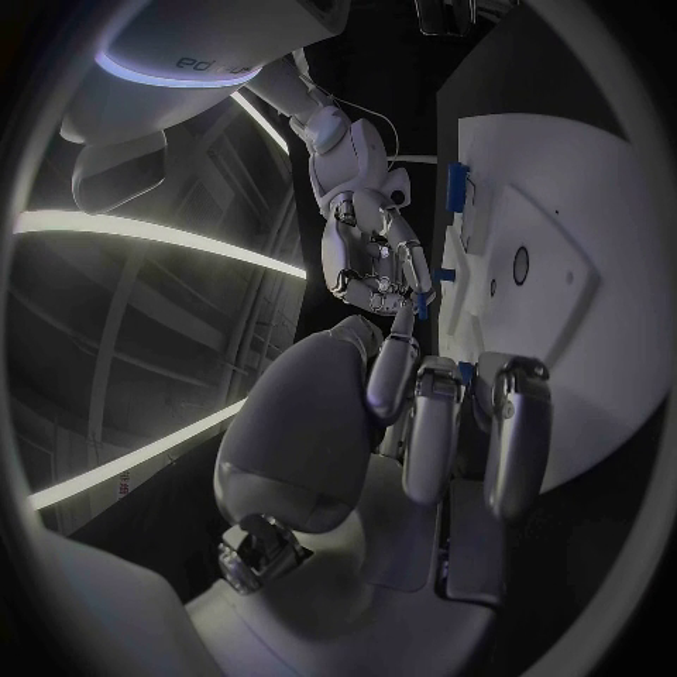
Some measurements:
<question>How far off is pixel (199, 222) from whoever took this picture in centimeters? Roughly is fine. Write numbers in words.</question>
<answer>one hundred seventy-nine centimetres</answer>
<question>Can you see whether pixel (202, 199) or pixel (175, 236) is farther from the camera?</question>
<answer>pixel (202, 199)</answer>
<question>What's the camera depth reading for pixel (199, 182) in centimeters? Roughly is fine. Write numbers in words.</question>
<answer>one hundred sixty-one centimetres</answer>
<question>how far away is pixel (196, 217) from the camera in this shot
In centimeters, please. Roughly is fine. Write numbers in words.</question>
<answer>one hundred seventy-four centimetres</answer>
